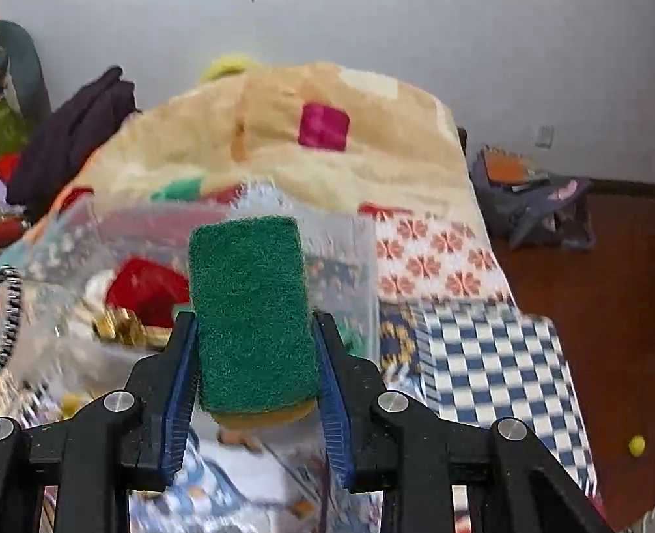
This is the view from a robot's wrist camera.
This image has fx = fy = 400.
Input: farther from camera: the bed seen at (491, 358) or pixel (474, 144)?
Output: Pixel (474, 144).
Input: Could you estimate how far the sponge seen at (253, 312) is from the camera in centimeters?
Output: Around 10.8 cm.
Input: Let me check the distance from the sponge seen at (253, 312) to the bed seen at (491, 358). Give it in centimeters.
Output: Around 24.6 cm.
Input: closest to cam between pixel (171, 126) and pixel (452, 270)?
Output: Pixel (452, 270).
Input: How far back from the lens is pixel (314, 160) in centimeters?
Output: Around 61.0 cm.
Input: Let me know the depth of pixel (534, 263). Give it in centimeters.
Output: Around 123.6 cm.
